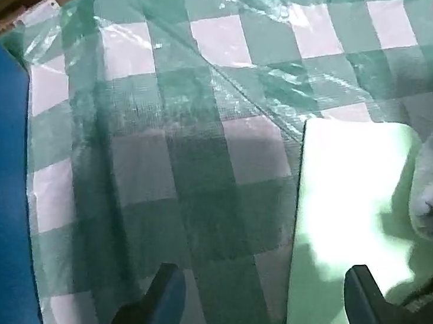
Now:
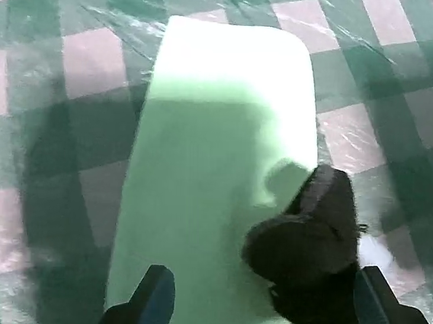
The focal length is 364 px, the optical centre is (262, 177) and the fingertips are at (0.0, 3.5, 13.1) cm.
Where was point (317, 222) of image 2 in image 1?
out of view
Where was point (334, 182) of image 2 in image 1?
out of view
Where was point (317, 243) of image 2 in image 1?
out of view
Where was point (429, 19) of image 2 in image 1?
out of view
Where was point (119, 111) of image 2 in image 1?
[285, 200]
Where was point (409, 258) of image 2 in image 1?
out of view
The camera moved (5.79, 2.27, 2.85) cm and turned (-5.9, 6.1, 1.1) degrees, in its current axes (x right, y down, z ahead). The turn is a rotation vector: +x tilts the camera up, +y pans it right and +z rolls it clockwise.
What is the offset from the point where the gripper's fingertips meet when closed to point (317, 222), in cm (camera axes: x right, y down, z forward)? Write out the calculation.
Same point in image 1: out of view, so can't triangulate
Depth ~ 12.2 cm
Right of the camera = (x - centre x) * depth / focal length = (317 - 262) * 12.2 / 364 = 1.8 cm
Down from the camera = (y - centre y) * depth / focal length = (222 - 177) * 12.2 / 364 = 1.5 cm
Offset = (right, down, depth) - fingertips = (1.8, 1.5, 12.2) - (0.0, 3.5, 13.1) = (1.8, -2.0, -0.9) cm
Between the fingers? no
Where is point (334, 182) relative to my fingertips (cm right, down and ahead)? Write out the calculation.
Same point in image 1: out of view, so can't triangulate
Depth ~ 12.7 cm
Right of the camera = (x - centre x) * depth / focal length = (334 - 262) * 12.7 / 364 = 2.5 cm
Down from the camera = (y - centre y) * depth / focal length = (182 - 177) * 12.7 / 364 = 0.2 cm
Offset = (right, down, depth) - fingertips = (2.5, 0.2, 12.7) - (0.0, 3.5, 13.1) = (2.5, -3.3, -0.4) cm
Between the fingers? no
